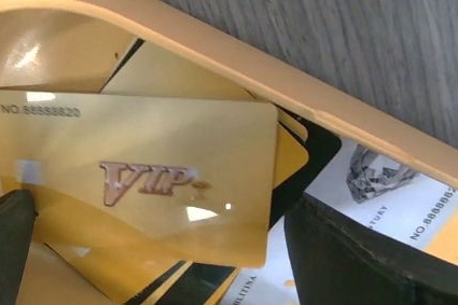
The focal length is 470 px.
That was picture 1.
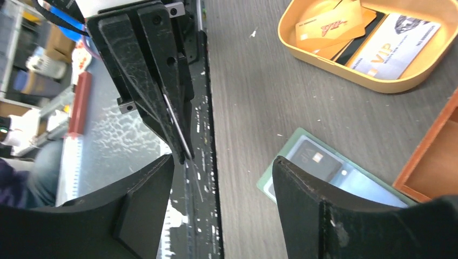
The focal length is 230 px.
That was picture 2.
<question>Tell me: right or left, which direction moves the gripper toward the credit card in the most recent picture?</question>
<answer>right</answer>
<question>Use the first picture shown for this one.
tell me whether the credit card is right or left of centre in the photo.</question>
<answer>left</answer>
